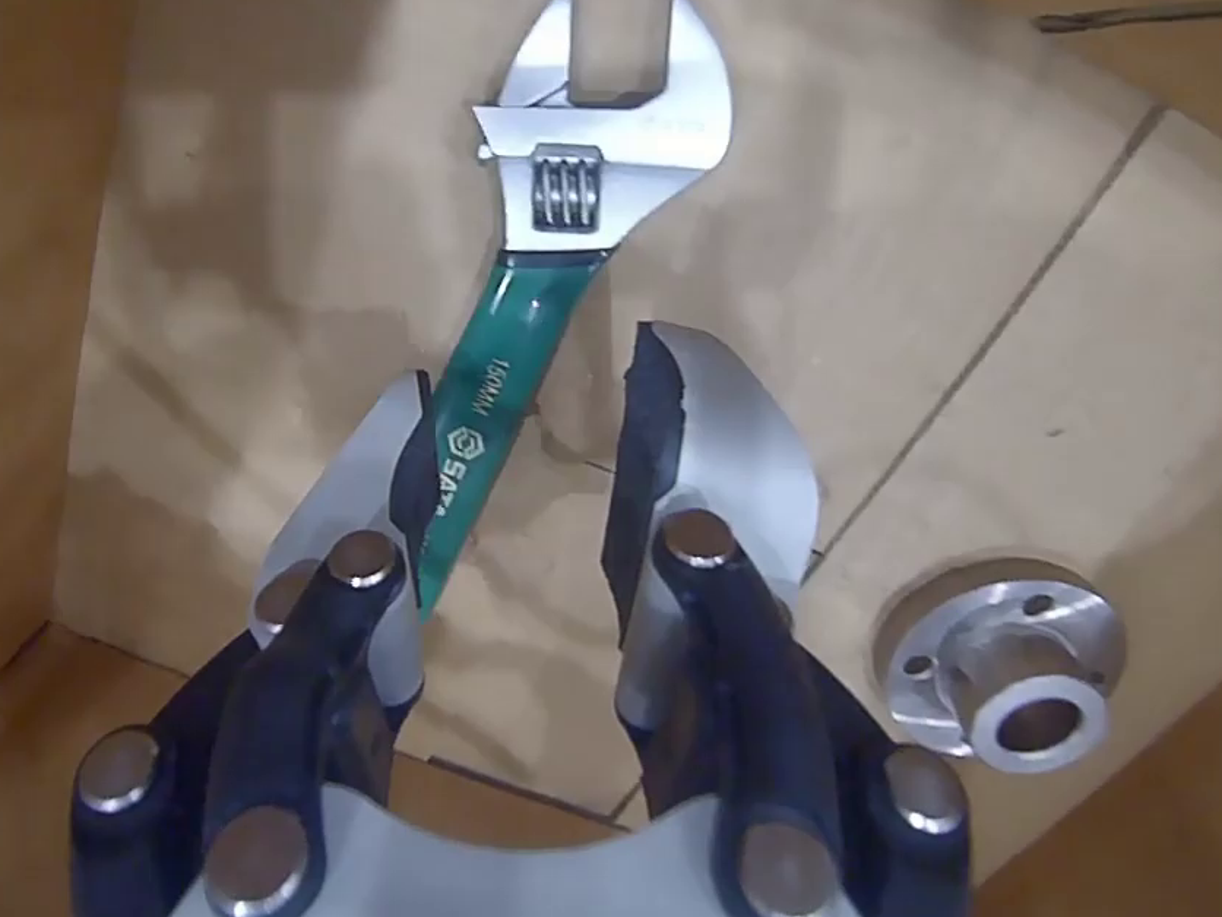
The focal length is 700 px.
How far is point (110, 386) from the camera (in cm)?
15.4
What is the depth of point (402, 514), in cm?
10.0
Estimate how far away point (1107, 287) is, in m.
0.129
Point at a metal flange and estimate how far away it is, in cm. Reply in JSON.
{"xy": [993, 664], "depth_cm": 15.2}
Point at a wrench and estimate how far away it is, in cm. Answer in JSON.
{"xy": [588, 119], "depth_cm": 11.9}
